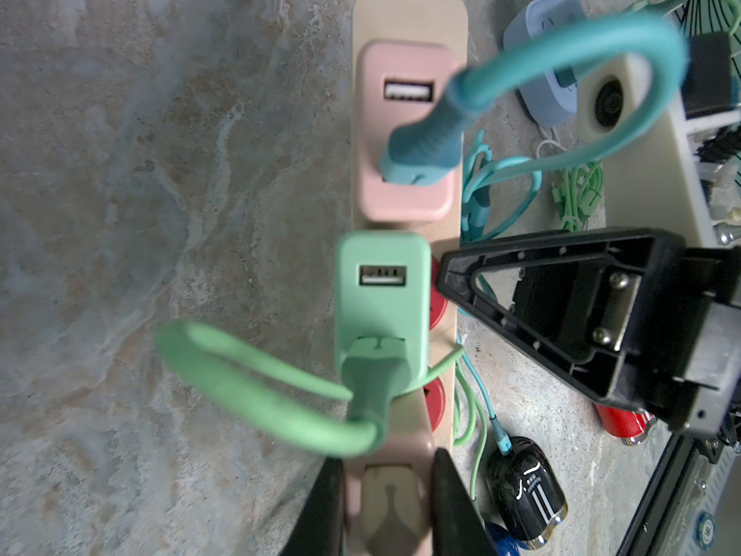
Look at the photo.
**Question:** Length of the green adapter near (x=382, y=276) (longest side)?
1) 1.2 centimeters
2) 1.9 centimeters
3) 3.1 centimeters
4) 5.1 centimeters
**Answer:** 4

**Question:** is the green adapter near (x=382, y=276) thinner than 4 centimeters across
1) Yes
2) No
**Answer:** 1

**Question:** How much distance separates the camera from the pink adapter near (x=404, y=72)?
1) 4.7 centimeters
2) 9.0 centimeters
3) 2.5 centimeters
**Answer:** 2

**Question:** Give me the range from the camera to the green adapter near (x=382, y=276).
1) 8.9 centimeters
2) 6.3 centimeters
**Answer:** 1

